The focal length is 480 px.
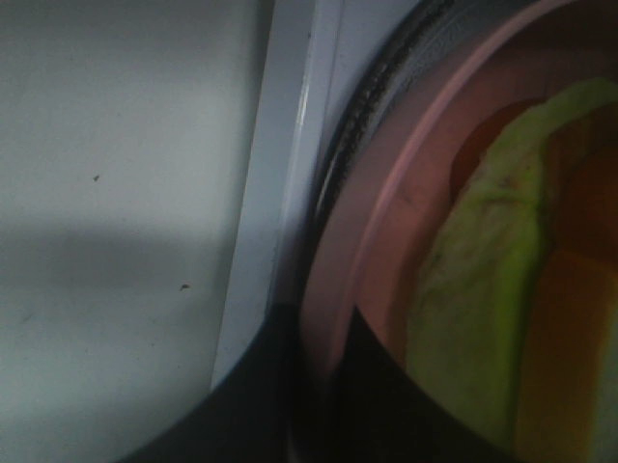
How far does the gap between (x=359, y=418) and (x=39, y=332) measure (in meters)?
0.12

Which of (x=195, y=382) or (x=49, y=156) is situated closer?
(x=49, y=156)

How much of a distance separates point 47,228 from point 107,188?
0.02 metres

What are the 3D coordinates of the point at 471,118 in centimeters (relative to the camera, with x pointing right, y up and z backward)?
(4.6, 2.7, -13.7)

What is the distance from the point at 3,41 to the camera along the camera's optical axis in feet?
0.45

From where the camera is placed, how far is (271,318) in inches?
4.13

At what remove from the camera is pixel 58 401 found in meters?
0.15

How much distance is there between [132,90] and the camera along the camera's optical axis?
0.16m

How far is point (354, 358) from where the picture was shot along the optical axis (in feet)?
0.29

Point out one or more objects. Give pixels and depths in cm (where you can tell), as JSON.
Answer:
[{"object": "sandwich", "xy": [478, 288], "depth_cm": 13.2}, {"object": "glass turntable", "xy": [362, 134]}]

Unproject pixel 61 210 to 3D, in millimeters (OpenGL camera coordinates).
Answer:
(-76, 1, -150)

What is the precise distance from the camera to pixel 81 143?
0.15 meters

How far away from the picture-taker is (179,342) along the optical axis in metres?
0.17

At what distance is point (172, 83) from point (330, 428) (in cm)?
12.0

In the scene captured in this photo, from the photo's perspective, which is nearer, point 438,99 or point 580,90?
point 438,99

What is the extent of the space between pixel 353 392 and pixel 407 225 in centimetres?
6.3

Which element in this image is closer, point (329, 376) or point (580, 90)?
point (329, 376)

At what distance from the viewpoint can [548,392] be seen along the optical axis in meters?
0.12
